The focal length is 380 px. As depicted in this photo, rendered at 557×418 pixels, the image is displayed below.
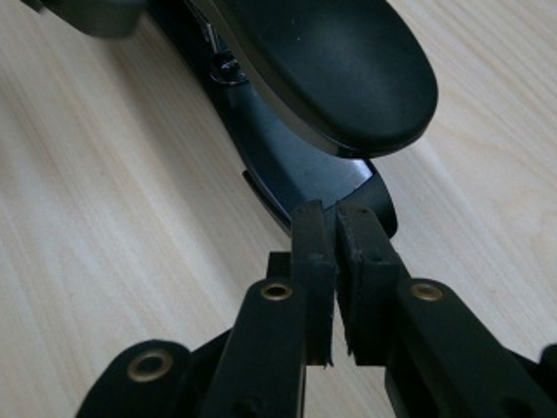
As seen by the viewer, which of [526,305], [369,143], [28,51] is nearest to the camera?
[369,143]

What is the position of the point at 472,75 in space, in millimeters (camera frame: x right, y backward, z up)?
(101, -191, 69)

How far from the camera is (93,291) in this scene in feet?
0.55

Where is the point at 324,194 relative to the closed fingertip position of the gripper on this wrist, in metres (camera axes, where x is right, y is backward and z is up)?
(0.006, -0.049, 0.015)

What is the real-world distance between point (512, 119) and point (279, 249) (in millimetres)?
134

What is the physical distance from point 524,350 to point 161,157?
0.603 feet

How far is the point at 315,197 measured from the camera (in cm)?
16.1

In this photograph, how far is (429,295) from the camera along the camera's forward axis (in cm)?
6.7

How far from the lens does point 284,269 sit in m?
0.08

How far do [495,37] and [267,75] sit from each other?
0.17 m

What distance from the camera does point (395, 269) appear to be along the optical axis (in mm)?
70

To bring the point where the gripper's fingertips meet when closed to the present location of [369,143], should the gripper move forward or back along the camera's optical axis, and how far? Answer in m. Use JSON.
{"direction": "back", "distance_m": 0.034}

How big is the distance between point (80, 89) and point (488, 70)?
0.21 meters

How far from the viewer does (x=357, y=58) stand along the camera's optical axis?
0.08m

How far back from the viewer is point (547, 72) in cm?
19.0

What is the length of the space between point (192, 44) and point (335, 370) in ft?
0.55

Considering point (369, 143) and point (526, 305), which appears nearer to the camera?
point (369, 143)

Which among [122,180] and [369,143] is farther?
[122,180]

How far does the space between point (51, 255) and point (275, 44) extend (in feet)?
0.48

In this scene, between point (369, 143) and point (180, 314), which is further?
point (180, 314)

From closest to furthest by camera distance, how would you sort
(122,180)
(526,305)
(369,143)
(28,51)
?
(369,143) < (526,305) < (122,180) < (28,51)

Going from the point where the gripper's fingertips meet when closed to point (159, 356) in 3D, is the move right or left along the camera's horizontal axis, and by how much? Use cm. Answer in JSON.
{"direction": "left", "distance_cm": 3.1}

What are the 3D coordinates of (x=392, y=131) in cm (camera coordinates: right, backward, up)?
(2.4, -7.7, 1.6)

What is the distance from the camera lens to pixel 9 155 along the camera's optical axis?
0.618 ft

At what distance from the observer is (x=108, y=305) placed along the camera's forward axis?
0.543 ft

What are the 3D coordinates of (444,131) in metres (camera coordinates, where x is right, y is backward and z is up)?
(0.082, -0.183, 0.038)

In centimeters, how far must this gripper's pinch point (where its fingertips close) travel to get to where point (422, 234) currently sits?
7.7
